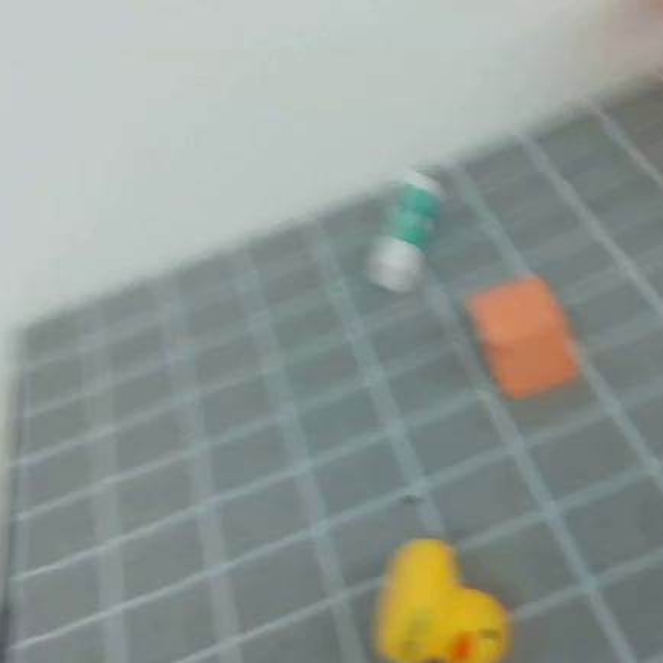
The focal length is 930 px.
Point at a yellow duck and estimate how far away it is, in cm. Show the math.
Position in the image: (433, 610)
Edges: (438, 662), (450, 546)
Span in pixels = √((450 − 438)² + (662 − 546)²) = 117 px
Physical span ≈ 4.4 cm
Depth = focal length × physical span ÷ span in pixels = 930 × 4.4 ÷ 117 = 35.0 cm
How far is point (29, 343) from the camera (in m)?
0.562
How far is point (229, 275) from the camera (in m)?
0.567
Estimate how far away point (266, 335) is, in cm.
52.3
